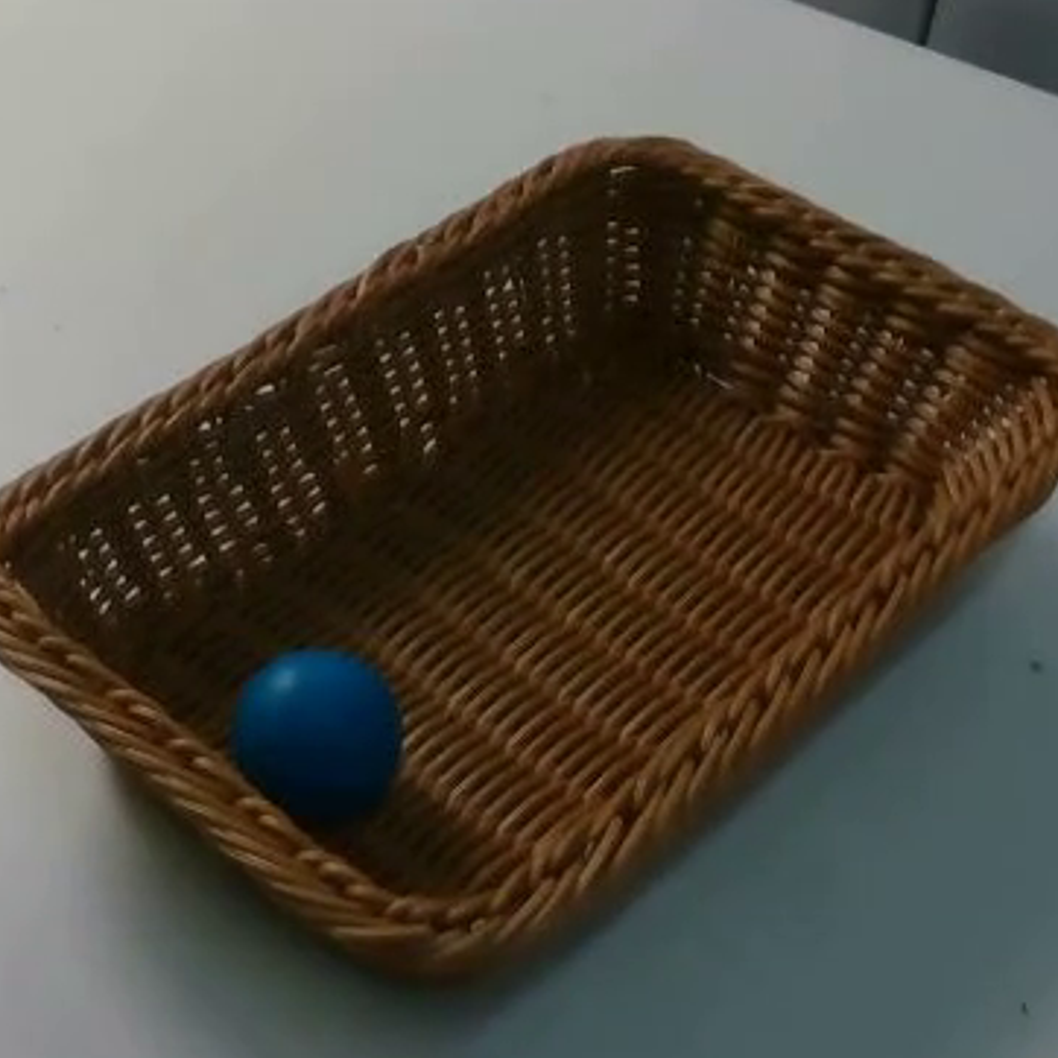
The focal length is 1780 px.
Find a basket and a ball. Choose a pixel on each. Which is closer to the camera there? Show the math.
Basket: pixel (170, 419), depth ≈ 50.1 cm
Ball: pixel (317, 729), depth ≈ 44.9 cm
Compare the depths: 44.9 < 50.1
Closer: ball
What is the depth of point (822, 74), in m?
0.750
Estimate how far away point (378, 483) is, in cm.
56.2
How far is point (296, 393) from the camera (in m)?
0.528
